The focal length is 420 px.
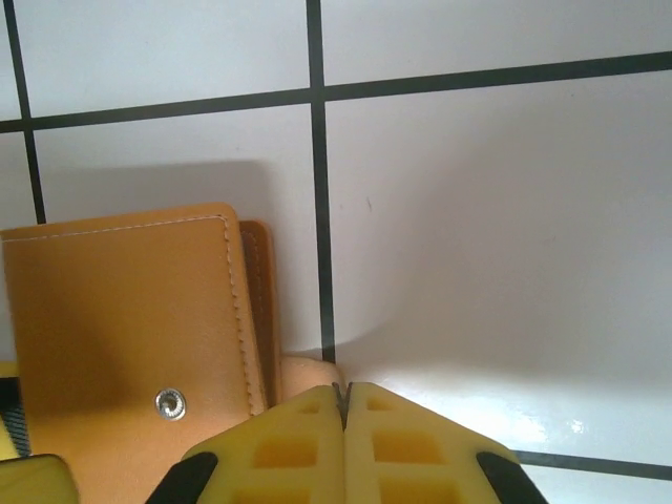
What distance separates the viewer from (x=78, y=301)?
0.109 m

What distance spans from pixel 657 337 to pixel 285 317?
0.097 metres

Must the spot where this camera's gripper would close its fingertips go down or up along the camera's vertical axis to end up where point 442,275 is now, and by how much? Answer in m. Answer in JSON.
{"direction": "up", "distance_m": 0.029}

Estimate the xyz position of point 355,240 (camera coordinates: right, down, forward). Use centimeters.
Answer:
(0.5, -0.4, 11.5)

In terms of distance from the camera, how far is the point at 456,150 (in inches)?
4.13

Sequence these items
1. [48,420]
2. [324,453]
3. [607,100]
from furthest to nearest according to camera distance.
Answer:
[48,420], [607,100], [324,453]

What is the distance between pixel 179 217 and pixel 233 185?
0.077ft

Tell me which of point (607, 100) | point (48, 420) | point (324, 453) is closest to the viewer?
point (324, 453)

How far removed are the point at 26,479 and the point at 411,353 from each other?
3.61 inches

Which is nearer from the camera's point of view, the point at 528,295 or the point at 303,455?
the point at 303,455

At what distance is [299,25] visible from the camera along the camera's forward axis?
0.109m

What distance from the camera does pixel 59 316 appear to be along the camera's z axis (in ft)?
0.362

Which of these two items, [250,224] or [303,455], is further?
[250,224]

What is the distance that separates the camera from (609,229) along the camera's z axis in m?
0.099

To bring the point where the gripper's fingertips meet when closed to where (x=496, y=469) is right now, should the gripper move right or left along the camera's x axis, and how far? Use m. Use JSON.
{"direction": "right", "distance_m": 0.020}

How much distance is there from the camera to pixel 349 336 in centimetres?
11.9

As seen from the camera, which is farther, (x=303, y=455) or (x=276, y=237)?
(x=276, y=237)

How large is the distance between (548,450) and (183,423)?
9.8 centimetres

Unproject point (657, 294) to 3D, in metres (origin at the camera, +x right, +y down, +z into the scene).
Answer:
(0.078, 0.009, 0.099)

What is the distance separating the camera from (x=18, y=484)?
3.23 inches

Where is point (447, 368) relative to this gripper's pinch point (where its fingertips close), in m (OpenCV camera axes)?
(0.029, -0.004, 0.021)

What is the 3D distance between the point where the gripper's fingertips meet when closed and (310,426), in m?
0.023

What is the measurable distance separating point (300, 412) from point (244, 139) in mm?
77

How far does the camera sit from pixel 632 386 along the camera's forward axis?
0.103 metres

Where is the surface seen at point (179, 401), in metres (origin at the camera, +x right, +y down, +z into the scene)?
(-0.041, 0.038, 0.108)

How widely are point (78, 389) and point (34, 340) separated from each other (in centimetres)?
1.8

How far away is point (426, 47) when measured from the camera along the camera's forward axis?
0.103 m
